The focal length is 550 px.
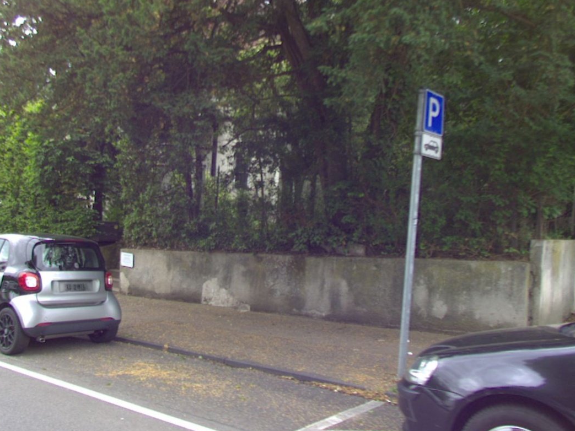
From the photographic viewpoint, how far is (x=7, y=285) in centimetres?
658

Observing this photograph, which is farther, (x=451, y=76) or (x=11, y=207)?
(x=11, y=207)

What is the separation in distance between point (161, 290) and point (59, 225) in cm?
378

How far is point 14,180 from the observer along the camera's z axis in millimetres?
13841

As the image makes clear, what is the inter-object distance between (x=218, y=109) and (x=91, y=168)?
23.8 feet

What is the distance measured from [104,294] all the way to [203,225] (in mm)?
3871

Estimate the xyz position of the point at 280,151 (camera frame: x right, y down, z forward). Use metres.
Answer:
(-0.14, -1.14, 10.16)

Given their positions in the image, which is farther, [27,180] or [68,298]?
[27,180]

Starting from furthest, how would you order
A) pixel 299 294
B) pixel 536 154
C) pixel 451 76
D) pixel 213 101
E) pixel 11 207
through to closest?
pixel 11 207, pixel 299 294, pixel 536 154, pixel 213 101, pixel 451 76

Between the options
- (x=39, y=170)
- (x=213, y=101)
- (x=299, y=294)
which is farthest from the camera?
(x=39, y=170)

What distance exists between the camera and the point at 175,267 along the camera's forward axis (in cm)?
1118

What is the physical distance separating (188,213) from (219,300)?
3646 millimetres

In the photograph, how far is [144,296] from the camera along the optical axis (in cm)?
1170

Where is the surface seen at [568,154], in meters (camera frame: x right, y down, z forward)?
(3.89, -0.83, 8.42)

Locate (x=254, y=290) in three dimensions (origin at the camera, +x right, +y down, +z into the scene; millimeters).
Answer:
(-613, 1321, 10005)

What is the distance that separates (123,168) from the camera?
46.3ft

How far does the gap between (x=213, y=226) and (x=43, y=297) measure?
4917mm

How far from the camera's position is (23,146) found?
530 inches

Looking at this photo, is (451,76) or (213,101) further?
(213,101)

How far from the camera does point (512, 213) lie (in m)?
7.76

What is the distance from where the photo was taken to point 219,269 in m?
10.5

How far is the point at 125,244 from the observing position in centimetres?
1378

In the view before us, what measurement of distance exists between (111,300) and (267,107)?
465 centimetres
